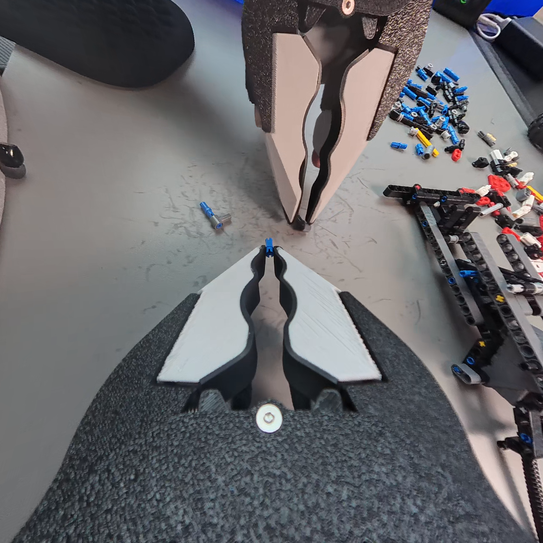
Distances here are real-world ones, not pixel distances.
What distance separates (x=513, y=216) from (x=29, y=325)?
40.4 centimetres

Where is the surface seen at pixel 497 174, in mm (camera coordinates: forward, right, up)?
(259, 257, 110)

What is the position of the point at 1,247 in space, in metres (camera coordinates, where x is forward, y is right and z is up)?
(0.142, -0.168, 0.015)

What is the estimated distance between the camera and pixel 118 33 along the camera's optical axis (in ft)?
0.65

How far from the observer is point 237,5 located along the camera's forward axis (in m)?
0.28

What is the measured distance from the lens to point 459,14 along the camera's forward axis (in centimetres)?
36.9

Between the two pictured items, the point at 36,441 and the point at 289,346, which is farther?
the point at 36,441

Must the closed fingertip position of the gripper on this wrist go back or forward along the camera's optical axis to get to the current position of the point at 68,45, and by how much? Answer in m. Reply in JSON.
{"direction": "forward", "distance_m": 0.034}

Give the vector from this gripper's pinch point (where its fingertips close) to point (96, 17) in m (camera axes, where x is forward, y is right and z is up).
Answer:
(0.044, -0.152, 0.205)

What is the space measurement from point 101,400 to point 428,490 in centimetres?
7.5

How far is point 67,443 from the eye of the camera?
4.59 inches

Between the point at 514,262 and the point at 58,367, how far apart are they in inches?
11.93

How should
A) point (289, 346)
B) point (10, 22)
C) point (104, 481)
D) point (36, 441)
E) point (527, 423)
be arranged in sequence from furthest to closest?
point (10, 22)
point (527, 423)
point (36, 441)
point (289, 346)
point (104, 481)

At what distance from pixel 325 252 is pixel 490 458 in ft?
0.58

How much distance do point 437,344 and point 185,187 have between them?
0.23 metres

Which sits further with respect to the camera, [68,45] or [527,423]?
[68,45]

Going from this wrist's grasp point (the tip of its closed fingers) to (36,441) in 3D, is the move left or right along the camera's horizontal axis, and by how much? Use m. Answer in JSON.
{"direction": "left", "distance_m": 0.118}

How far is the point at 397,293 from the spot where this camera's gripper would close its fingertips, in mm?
111

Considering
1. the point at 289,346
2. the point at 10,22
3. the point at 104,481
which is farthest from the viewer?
the point at 10,22

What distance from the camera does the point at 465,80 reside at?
32.2 cm

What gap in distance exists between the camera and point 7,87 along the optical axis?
0.592 ft

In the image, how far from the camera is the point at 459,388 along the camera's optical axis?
0.17 meters

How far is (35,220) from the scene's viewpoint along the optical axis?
15.1cm

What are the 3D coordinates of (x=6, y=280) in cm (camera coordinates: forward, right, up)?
(13.6, -15.8, -0.5)

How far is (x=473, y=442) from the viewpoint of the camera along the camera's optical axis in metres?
0.15

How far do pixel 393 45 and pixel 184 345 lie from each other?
17.2 cm

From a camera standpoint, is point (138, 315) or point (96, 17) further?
point (96, 17)
